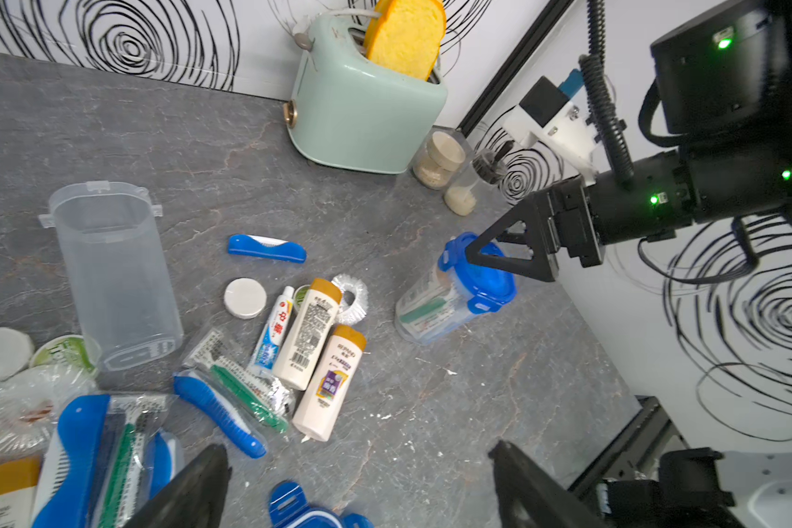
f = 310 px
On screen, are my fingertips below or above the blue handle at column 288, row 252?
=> below
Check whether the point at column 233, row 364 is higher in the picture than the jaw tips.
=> yes
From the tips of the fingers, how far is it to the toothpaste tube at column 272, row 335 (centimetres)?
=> 27
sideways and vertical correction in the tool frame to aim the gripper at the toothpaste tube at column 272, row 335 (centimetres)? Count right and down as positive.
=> [-9, 12]
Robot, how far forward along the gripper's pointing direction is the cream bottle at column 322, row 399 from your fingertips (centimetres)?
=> 17
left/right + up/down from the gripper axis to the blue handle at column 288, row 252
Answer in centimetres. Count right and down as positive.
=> [-9, 7]
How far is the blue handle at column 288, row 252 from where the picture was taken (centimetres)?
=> 41
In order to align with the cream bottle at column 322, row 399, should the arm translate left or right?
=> left
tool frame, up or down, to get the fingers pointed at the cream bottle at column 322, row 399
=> down
